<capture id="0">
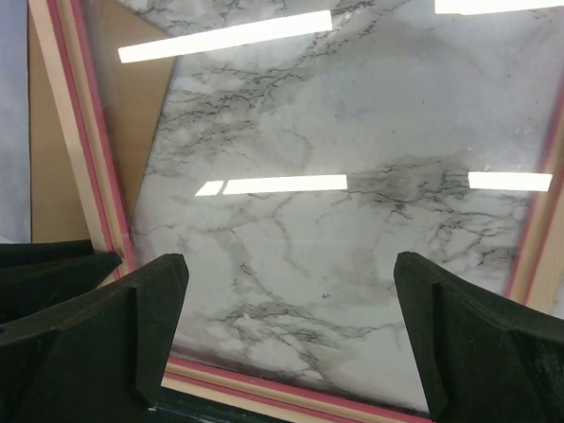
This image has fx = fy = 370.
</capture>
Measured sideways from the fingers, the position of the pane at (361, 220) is 4.5 centimetres to the right.
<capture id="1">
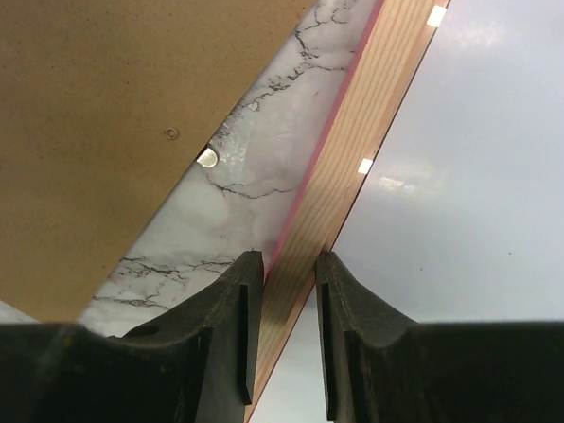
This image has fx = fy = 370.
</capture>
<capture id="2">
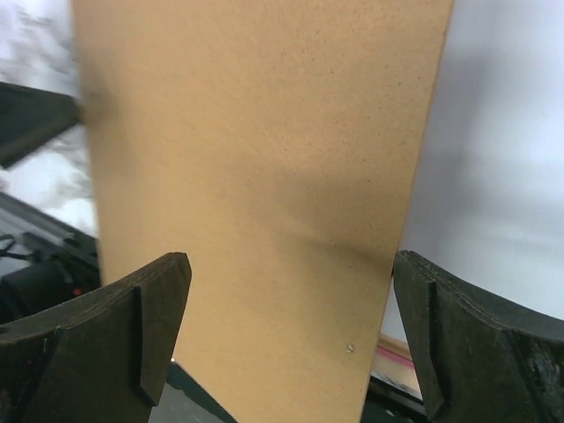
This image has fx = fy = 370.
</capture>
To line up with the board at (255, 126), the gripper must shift left.
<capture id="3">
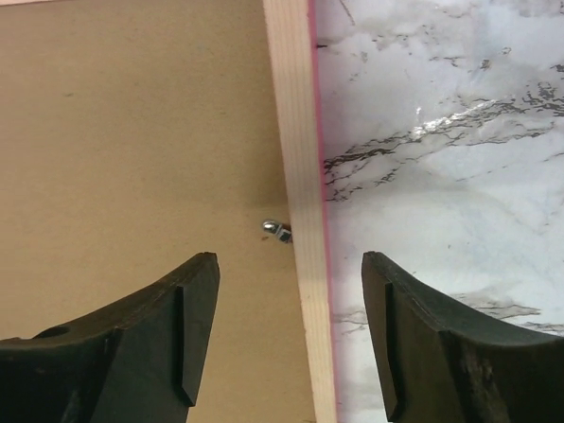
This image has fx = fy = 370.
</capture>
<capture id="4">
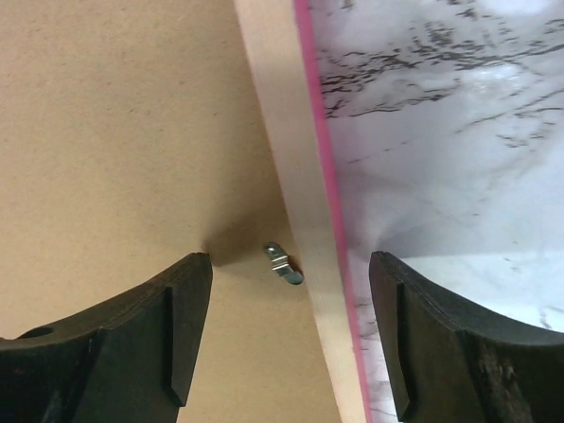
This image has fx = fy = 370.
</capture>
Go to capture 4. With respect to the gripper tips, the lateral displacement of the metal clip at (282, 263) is 0.3 centimetres to the left.
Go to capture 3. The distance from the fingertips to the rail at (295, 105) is 6.2 centimetres.
